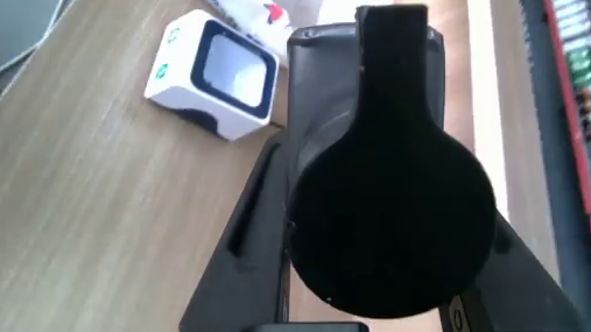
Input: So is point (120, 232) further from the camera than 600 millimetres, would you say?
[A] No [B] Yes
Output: A
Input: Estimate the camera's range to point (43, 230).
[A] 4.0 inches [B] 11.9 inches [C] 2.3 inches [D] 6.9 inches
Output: B
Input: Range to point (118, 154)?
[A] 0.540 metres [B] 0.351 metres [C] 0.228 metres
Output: B
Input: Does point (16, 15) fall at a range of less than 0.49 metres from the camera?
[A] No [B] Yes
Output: A
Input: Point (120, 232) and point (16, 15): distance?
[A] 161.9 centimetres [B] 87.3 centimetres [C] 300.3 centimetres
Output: B
